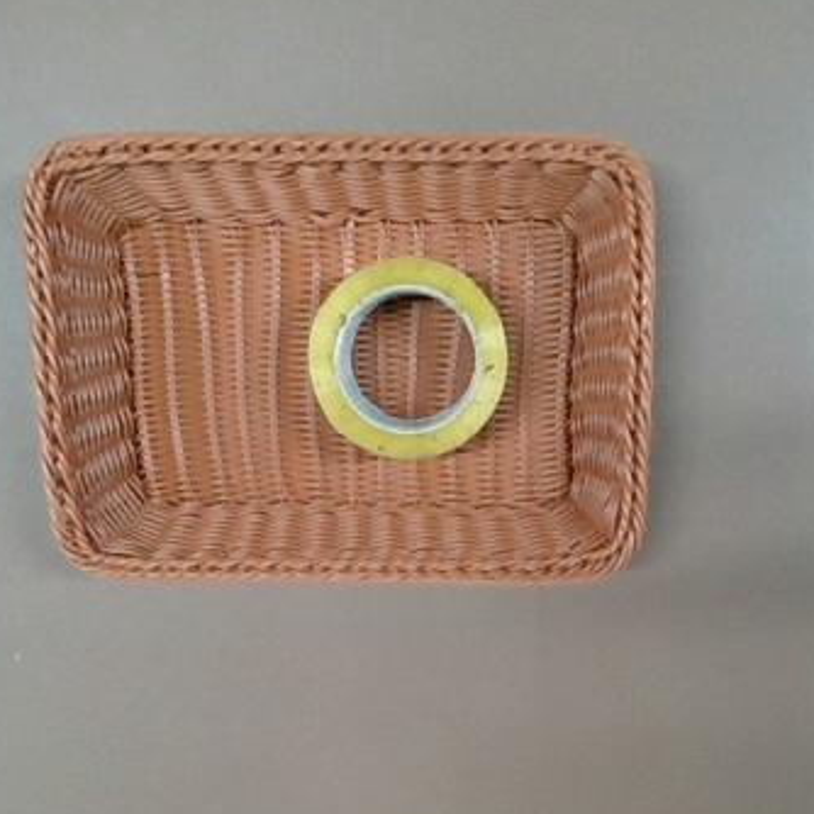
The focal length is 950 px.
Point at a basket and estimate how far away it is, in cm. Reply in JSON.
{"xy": [184, 252], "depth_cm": 57.0}
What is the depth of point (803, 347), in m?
0.586
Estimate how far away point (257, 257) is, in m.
0.570
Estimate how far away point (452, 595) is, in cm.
61.6
